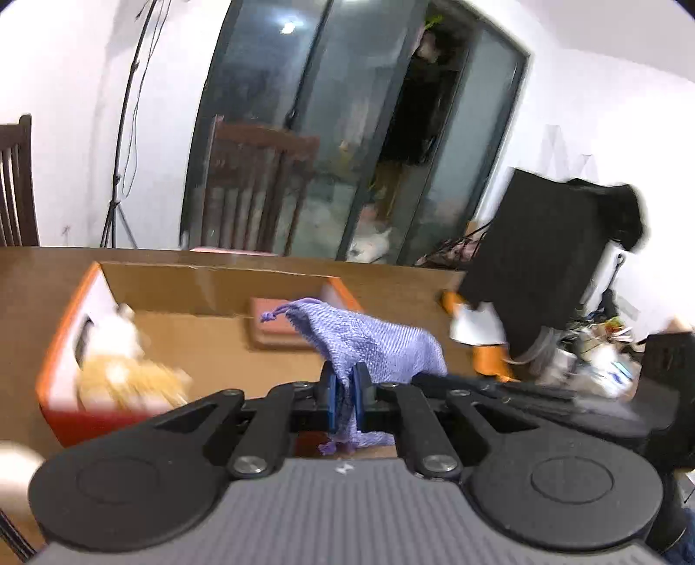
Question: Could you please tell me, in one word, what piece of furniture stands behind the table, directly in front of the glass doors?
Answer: Chair

Question: Check whether the point @ (374, 343) lies at a greater depth than the box @ (209, 305).
Answer: no

Question: dist point (198, 365) to the point @ (374, 343)? No need to be exact.
Answer: 250mm

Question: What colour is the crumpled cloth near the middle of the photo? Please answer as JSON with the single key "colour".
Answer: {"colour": "lilac"}

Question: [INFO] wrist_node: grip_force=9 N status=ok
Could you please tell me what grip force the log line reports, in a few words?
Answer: 9 N

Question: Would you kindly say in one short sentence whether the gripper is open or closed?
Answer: The gripper is closed, pinching a piece of cloth.

Question: What distance separates point (549, 116) from the camera? No need to be exact.
Answer: 2194mm

